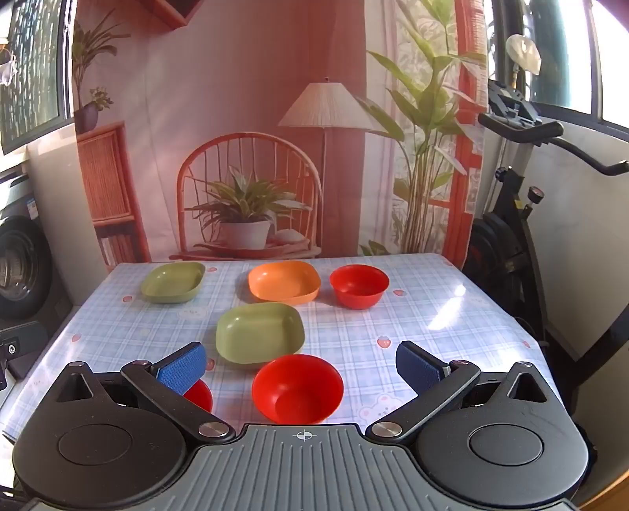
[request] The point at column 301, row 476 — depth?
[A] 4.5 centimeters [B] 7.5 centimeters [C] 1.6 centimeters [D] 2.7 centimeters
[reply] [A] 4.5 centimeters
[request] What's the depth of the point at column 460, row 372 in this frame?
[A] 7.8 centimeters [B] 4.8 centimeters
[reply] [A] 7.8 centimeters
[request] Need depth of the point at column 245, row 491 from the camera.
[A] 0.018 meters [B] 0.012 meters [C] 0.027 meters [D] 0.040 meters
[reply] [D] 0.040 meters
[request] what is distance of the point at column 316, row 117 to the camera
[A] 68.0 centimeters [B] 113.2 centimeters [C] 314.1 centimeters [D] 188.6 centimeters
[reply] [A] 68.0 centimeters
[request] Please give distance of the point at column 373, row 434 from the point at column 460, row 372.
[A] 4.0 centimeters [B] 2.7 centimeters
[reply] [A] 4.0 centimeters
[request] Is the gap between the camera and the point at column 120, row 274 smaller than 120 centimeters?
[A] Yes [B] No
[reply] [A] Yes
